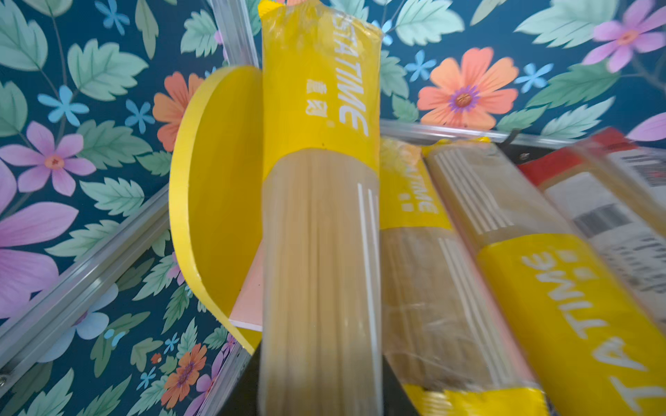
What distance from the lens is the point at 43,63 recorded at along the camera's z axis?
8.04 inches

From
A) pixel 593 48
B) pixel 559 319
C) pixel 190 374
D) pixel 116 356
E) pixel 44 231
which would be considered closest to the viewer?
pixel 559 319

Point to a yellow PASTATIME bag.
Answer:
[319, 216]

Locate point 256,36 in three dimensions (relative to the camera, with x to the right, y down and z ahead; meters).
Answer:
(-0.101, -0.263, 0.375)

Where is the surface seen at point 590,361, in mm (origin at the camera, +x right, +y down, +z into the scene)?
(142, 73, 121)

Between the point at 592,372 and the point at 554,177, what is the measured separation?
0.602ft

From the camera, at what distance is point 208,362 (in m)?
0.516

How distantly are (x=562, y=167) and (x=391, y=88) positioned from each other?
0.224 metres

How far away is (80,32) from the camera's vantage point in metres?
0.222

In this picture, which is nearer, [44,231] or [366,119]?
[366,119]

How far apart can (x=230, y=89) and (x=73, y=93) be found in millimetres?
197

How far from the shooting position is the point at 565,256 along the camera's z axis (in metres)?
0.157

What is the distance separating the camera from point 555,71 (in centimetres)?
27.6

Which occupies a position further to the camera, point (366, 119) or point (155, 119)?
point (155, 119)

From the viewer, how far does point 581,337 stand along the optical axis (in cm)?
12.8

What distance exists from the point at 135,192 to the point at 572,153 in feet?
1.621

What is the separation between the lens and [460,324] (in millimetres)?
132

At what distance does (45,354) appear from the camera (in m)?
0.247
